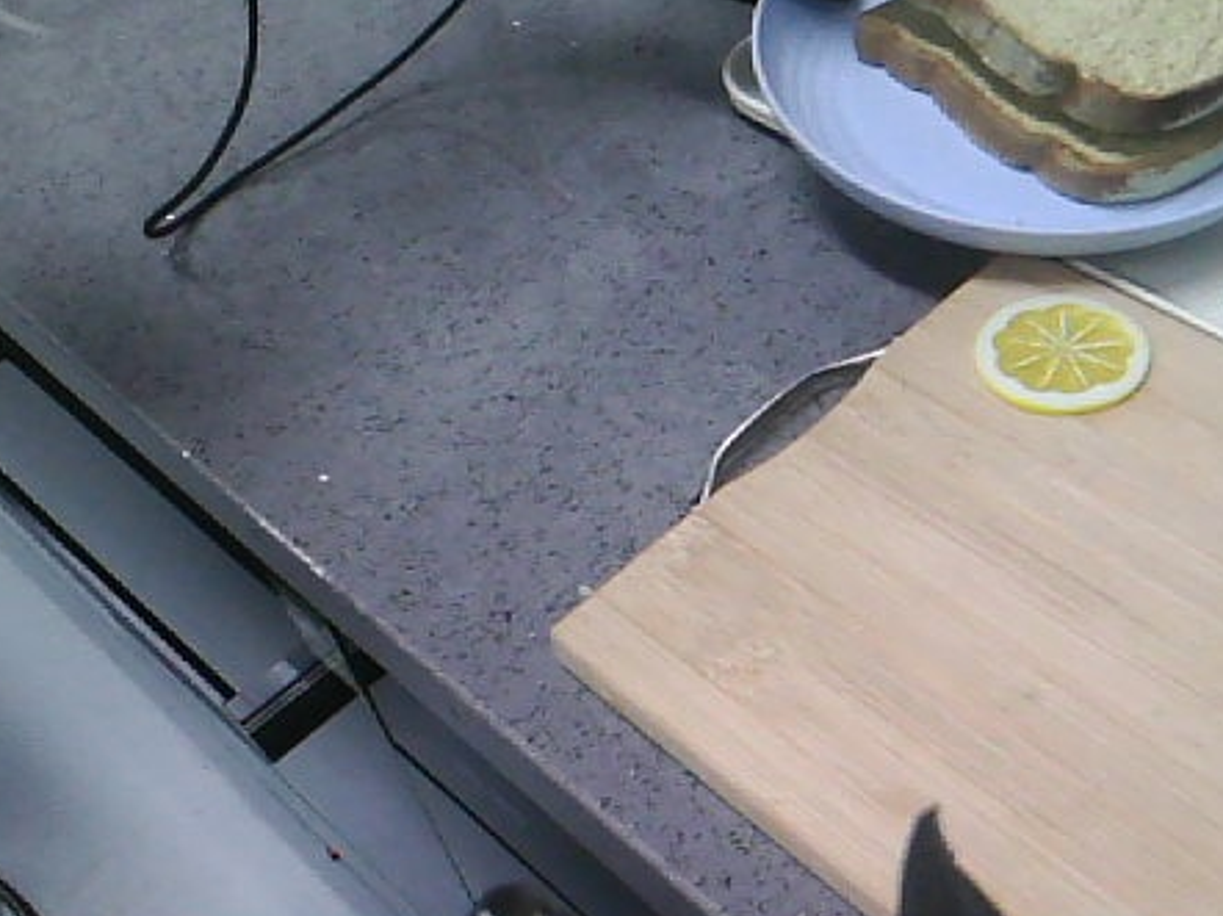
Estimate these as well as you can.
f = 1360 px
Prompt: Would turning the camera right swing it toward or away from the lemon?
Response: toward

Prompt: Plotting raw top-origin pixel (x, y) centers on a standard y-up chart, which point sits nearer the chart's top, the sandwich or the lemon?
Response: the lemon

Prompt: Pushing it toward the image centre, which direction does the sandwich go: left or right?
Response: left

